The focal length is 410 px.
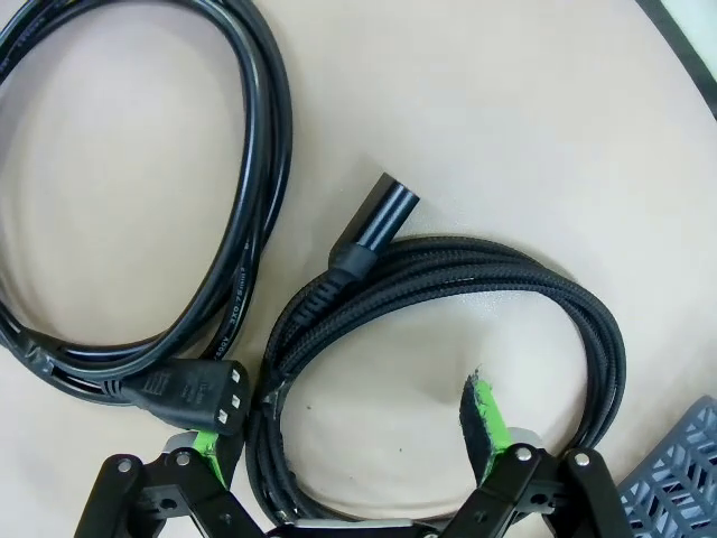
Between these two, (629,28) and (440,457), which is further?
(440,457)

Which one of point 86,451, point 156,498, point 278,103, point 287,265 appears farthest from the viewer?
point 86,451

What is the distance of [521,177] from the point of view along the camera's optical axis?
0.13 metres

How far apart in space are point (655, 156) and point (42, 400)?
0.30 meters

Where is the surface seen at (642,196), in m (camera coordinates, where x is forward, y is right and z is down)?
(0.138, 0.118, -0.034)

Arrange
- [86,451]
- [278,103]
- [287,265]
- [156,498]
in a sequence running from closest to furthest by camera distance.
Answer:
[156,498] → [278,103] → [287,265] → [86,451]

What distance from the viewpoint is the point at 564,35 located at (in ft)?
0.38

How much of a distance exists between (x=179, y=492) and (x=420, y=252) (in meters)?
0.10

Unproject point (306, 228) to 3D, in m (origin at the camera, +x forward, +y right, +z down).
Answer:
(0.131, -0.017, -0.016)

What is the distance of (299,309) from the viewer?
131mm

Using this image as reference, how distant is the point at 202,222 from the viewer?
12.7cm

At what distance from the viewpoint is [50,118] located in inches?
4.25

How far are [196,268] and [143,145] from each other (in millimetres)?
46

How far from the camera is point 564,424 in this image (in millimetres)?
173

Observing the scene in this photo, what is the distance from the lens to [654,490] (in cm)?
17.6

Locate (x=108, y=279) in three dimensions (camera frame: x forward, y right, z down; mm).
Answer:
(130, -93, 1)

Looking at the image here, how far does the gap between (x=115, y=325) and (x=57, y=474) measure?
0.12 meters

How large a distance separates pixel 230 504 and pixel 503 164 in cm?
13.1

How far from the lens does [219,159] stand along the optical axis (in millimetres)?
121

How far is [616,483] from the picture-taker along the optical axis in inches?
7.92

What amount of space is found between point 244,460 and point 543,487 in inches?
5.04

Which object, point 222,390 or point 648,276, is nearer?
point 222,390
